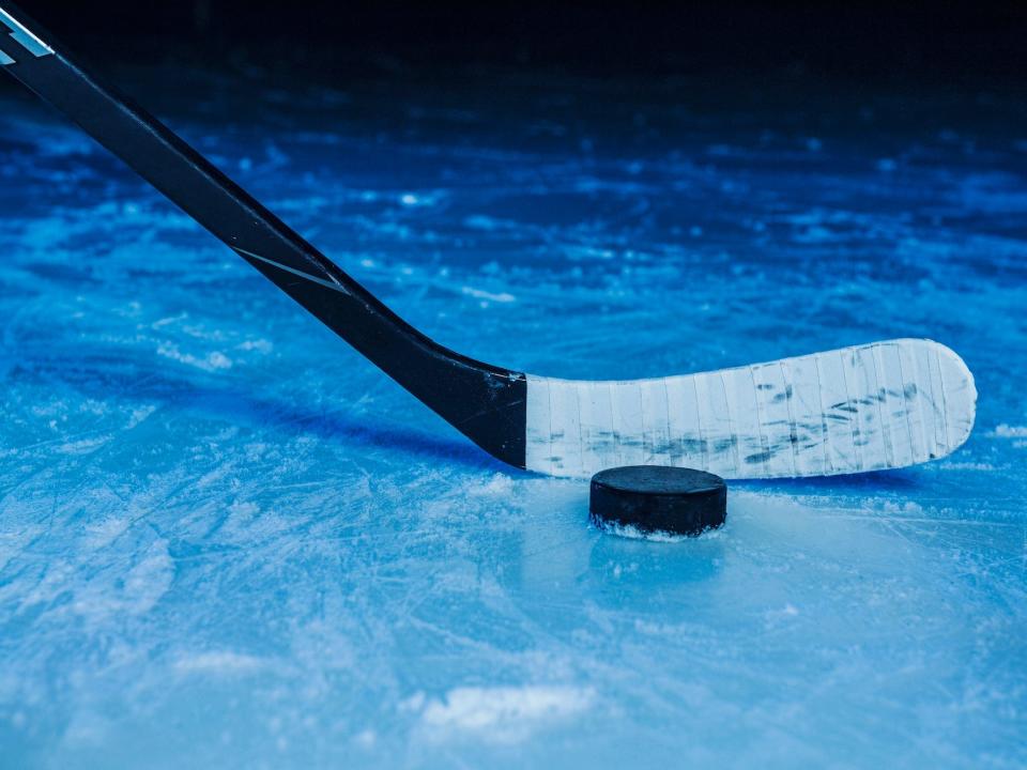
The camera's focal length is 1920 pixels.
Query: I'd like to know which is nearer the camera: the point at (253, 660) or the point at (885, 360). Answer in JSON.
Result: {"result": "point at (253, 660)"}
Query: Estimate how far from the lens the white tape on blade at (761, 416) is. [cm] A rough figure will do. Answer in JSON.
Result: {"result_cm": 114}
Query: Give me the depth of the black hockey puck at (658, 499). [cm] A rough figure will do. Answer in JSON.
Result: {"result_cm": 105}
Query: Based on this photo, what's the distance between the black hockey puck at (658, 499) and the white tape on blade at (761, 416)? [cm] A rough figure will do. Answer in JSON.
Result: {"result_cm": 12}
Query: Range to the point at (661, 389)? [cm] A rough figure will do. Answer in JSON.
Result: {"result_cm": 116}
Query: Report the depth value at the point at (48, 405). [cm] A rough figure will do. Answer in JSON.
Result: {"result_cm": 130}
